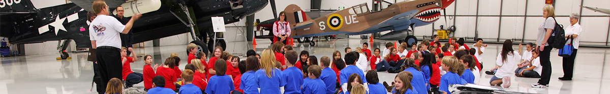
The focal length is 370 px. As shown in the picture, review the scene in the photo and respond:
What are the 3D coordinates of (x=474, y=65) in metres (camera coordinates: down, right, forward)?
(0.23, 2.12, 4.61)

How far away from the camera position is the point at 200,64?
4535mm

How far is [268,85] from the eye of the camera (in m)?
3.04

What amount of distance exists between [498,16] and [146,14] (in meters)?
16.4

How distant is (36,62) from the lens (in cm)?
978

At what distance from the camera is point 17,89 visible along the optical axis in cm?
557

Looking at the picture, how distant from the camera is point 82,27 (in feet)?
30.1

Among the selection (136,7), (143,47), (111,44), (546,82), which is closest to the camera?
(111,44)

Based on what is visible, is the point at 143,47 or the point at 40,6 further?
the point at 143,47

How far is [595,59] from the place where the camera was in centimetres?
1002

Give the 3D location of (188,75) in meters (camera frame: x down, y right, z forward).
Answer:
(0.26, -1.04, 3.28)

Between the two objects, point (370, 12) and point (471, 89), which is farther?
point (370, 12)

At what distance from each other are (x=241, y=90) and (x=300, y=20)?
1146 centimetres

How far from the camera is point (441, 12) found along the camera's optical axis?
21.0 meters

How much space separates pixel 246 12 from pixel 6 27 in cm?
617

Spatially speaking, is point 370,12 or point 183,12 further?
point 370,12

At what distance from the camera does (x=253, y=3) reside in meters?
10.1

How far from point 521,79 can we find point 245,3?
668 cm

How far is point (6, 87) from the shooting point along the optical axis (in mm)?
5805

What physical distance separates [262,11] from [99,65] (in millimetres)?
18719

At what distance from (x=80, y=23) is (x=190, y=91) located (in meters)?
7.55

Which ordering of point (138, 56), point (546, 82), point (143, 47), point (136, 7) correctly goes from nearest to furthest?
1. point (546, 82)
2. point (136, 7)
3. point (138, 56)
4. point (143, 47)

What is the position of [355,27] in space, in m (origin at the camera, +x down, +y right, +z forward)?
(-0.68, 1.72, 12.62)
